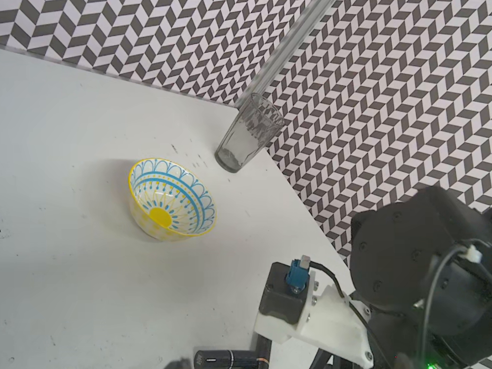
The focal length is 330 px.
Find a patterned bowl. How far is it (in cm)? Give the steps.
Position in the image: (170, 201)
Edges: (172, 161), (172, 240)
Size in pixels = 240 - 161 = 79 px
Actual size ≈ 11.2 cm
Distance from the camera = focal length * actual size / size in pixels = 330 * 11.2 / 79 = 46.8 cm
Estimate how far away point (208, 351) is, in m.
0.374
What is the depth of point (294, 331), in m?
0.242
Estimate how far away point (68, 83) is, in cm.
51.5
